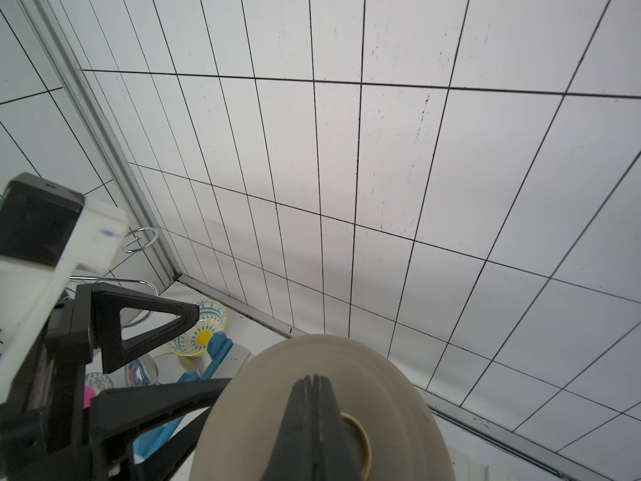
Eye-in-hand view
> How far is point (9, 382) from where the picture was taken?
Around 11.0 centimeters.
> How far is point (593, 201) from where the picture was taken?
Around 23.1 centimeters.
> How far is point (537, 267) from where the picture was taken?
Around 28.3 centimeters.
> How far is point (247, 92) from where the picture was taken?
Around 32.7 centimeters.
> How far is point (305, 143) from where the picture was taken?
Around 32.9 centimeters.
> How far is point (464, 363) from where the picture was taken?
Around 41.6 centimeters.
